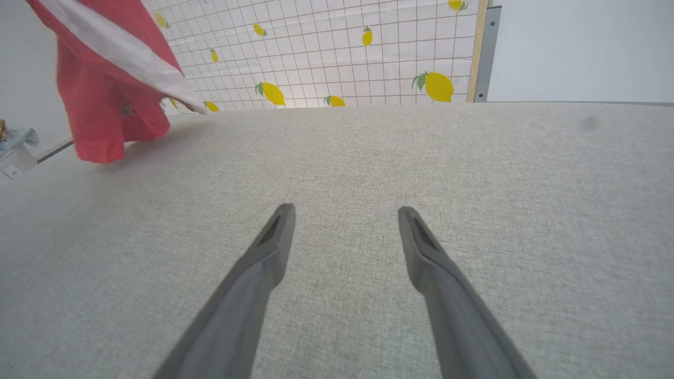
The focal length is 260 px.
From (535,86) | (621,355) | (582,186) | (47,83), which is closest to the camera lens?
(621,355)

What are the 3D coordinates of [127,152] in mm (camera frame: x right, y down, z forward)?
(-314, -52, 383)

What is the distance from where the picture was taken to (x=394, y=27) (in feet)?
2.110

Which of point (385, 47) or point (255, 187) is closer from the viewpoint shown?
point (255, 187)

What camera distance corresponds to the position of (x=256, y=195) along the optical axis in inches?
9.29

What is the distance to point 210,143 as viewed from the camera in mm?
343

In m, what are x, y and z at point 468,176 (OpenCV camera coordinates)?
(0.106, -0.009, 0.207)

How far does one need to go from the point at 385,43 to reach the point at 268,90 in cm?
42.6

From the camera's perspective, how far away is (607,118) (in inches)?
9.70

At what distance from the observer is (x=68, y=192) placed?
31.9cm

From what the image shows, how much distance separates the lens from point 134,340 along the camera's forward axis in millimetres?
154

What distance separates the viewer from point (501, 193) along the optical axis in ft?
0.617

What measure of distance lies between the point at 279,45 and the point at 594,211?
83.2 cm

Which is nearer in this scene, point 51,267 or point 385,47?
point 51,267

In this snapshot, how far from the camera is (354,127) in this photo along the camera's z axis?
0.307 metres

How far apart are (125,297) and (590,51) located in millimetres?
971

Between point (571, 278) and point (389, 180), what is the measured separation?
5.09 inches

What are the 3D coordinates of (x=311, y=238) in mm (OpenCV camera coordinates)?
(-17, 36, 186)

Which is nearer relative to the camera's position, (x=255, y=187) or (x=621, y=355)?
(x=621, y=355)

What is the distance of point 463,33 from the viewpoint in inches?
23.63

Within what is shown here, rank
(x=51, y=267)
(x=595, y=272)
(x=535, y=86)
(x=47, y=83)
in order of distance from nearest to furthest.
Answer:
(x=595, y=272) < (x=51, y=267) < (x=535, y=86) < (x=47, y=83)

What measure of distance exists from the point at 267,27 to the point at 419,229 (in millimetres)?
853

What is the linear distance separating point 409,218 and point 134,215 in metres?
0.268
